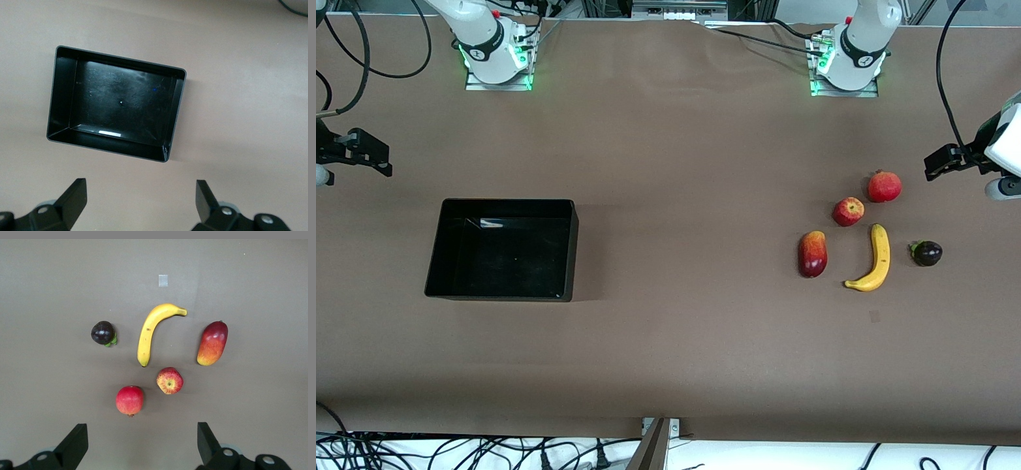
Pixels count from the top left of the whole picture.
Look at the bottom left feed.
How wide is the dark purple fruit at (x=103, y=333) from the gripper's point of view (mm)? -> 61 millimetres
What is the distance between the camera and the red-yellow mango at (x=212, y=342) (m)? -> 0.459 metres
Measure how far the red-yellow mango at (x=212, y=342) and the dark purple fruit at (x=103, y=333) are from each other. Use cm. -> 27.2 centimetres
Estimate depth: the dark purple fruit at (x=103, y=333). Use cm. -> 47.3 centimetres
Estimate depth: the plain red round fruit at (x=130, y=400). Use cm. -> 49.2 centimetres
